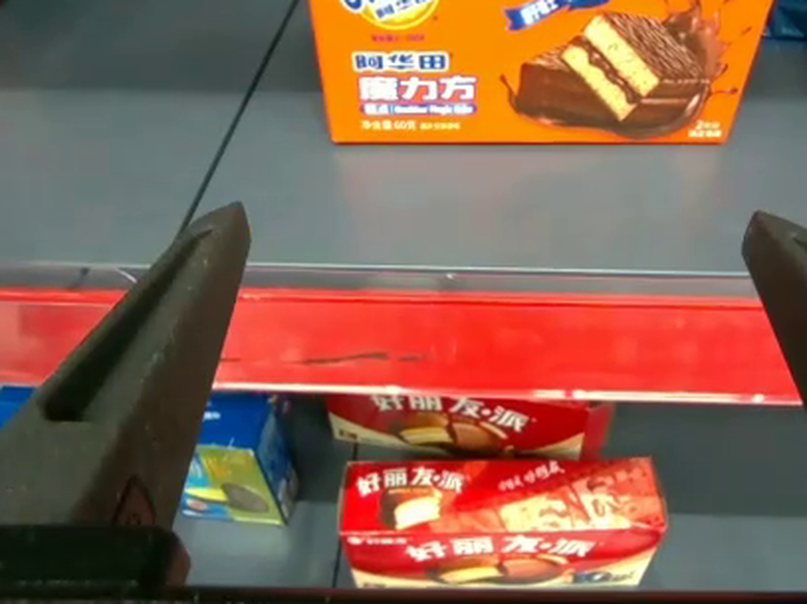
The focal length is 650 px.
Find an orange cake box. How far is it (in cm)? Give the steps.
Position in the image: (548, 12)
Edge pixels: (314, 16), (764, 16)
Span in pixels = 764 - 314 = 450 px
Physical span ≈ 18.2 cm
Distance from the camera = focal length × physical span / span in pixels = 650 × 18.2 / 450 = 26.3 cm
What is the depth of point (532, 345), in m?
0.24
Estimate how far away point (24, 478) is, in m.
0.07
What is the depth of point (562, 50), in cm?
27.3
